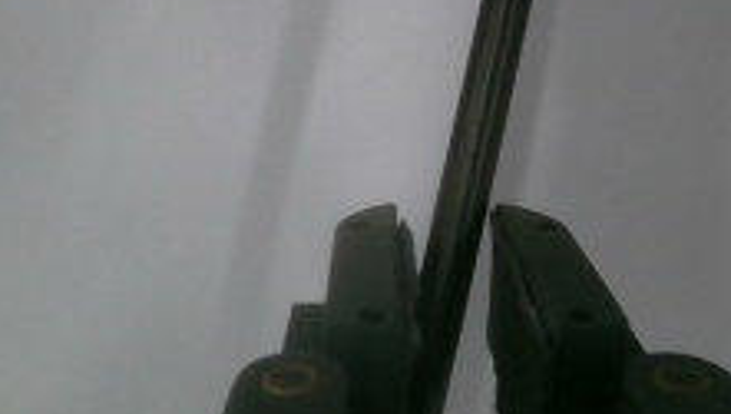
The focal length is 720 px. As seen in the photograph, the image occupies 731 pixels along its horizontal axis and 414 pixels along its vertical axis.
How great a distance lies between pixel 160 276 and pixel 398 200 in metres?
0.05

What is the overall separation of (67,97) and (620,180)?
0.416 ft

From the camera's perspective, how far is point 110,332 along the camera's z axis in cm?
15.1

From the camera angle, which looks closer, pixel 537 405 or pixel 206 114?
pixel 537 405

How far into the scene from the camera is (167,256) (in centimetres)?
15.6

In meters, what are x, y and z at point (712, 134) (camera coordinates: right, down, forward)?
(0.081, -0.017, 0.166)

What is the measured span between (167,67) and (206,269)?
0.05 metres

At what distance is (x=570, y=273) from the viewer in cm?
8.5

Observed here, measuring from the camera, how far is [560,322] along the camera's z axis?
74mm

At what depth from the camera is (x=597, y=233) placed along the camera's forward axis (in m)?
0.16

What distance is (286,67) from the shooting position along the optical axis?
167 millimetres

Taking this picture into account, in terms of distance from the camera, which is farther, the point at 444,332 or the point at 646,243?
the point at 646,243

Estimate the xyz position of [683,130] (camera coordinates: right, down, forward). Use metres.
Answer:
(0.074, -0.018, 0.166)

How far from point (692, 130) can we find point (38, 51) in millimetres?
152

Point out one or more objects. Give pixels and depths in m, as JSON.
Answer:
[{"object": "stick", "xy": [487, 107], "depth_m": 0.090}]

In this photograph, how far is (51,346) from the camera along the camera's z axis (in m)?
0.15

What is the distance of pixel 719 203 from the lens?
0.533ft
